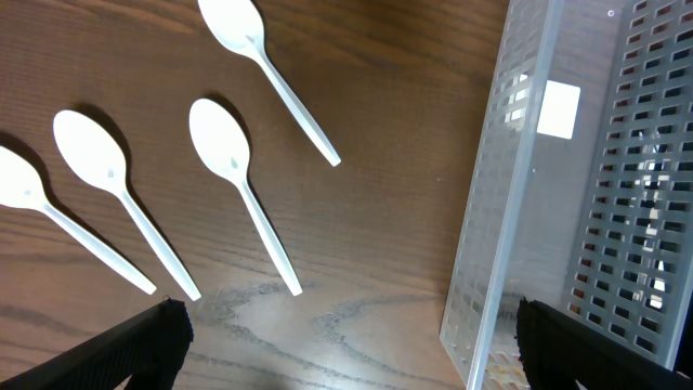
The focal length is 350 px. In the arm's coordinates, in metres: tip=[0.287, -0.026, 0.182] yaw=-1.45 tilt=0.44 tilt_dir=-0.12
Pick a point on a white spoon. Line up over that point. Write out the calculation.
White spoon: at (220, 141)
Where the gripper would land: (321, 229)
Error right in the image ≈ -0.077 m
Error up in the image ≈ 0.069 m
Image right, in the arm's axes = (cos(yaw), sin(yaw)) = (cos(-1.45), sin(-1.45)) = (0.121, -0.993)
Image up, in the arm's axes = (-sin(yaw), cos(yaw)) = (0.993, 0.121)
Move = error right · image right + error up · image up = -0.077 · (0.121, -0.993) + 0.069 · (0.993, 0.121) = (0.059, 0.085) m
New position = tip + move = (0.287, -0.026) + (0.059, 0.085) = (0.346, 0.059) m
Distance to move = √(0.059² + 0.085²) = 0.103 m
Lined up to begin with (within 0.02 m)? 0.103 ≥ 0.02, so no
